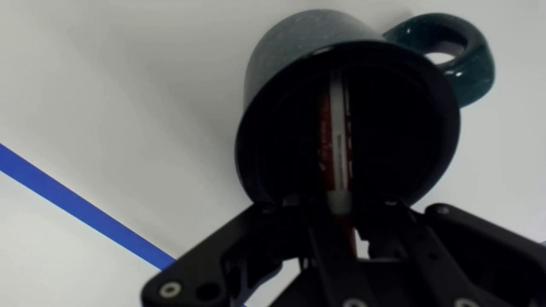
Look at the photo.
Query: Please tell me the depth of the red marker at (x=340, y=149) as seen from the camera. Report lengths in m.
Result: about 0.149 m
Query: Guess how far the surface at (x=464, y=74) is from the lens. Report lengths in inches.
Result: about 5.4 in
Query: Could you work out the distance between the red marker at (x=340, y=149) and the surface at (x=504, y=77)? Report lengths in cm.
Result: about 15.8 cm
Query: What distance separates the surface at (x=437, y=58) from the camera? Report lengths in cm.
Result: about 19.8 cm
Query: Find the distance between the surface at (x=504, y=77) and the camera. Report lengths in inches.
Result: about 8.7 in
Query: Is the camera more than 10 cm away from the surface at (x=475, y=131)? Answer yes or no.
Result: yes
